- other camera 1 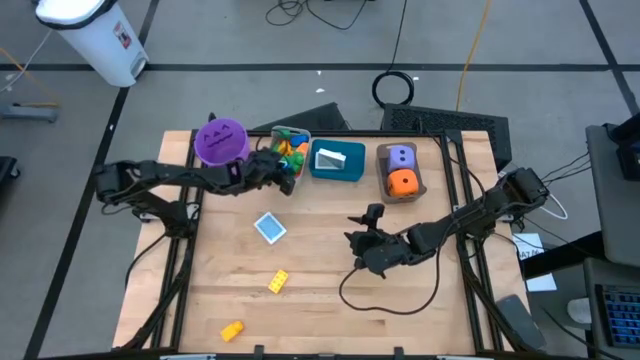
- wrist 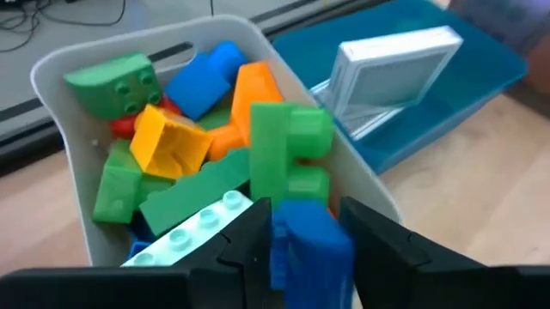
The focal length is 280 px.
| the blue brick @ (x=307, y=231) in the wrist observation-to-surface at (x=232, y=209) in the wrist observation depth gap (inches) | 1.4 |
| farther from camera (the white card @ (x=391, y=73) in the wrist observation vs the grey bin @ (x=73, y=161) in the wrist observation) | white card |
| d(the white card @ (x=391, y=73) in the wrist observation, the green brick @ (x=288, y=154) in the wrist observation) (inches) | 4.5 |
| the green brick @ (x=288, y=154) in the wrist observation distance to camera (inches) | 5.7 |
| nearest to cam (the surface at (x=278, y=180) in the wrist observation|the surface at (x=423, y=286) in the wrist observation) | surface at (x=423, y=286) in the wrist observation |
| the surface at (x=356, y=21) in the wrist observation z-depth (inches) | 9.8 |
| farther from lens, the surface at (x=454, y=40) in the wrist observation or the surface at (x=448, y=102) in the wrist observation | surface at (x=448, y=102) in the wrist observation |
